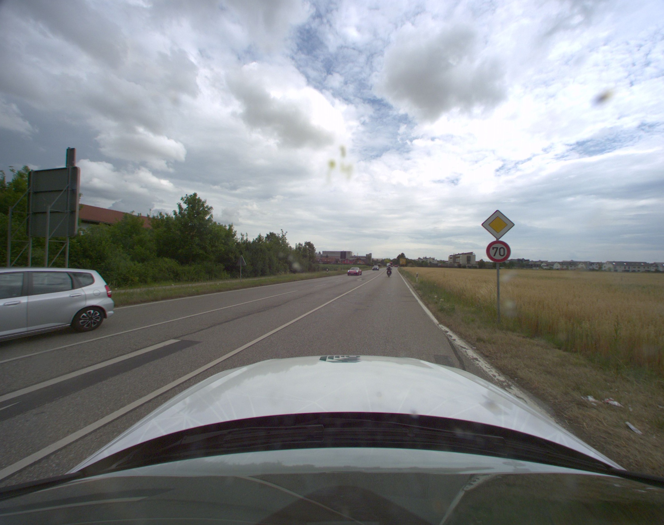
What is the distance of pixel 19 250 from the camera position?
11.6 m

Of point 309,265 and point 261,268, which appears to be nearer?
point 261,268

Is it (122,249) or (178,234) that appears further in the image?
(178,234)

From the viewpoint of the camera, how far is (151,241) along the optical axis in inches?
853

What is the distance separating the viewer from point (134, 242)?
19967 mm

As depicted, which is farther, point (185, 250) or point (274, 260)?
point (274, 260)

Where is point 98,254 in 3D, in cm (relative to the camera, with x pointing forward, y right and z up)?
(1492, -1430, 37)

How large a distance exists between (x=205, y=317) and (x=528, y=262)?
8999mm

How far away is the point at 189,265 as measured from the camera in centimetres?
2391

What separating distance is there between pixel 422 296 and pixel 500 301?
3731mm

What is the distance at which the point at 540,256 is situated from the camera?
20.4 ft

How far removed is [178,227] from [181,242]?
1476 mm

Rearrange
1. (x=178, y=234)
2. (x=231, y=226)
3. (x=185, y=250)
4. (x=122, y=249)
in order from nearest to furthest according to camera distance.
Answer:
(x=122, y=249), (x=185, y=250), (x=178, y=234), (x=231, y=226)

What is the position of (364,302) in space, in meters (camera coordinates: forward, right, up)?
(10.13, 1.15, -1.67)

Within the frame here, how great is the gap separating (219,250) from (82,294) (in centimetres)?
2137

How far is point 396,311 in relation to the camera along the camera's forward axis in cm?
825

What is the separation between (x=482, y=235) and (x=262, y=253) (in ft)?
97.9

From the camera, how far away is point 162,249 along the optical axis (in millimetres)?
25106

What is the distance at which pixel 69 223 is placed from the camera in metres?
8.65

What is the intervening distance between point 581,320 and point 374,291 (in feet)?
31.0

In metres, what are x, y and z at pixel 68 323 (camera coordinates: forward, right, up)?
(5.47, -5.90, -1.35)

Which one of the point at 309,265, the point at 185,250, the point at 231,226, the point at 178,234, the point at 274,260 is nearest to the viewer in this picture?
the point at 185,250

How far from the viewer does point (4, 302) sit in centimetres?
453
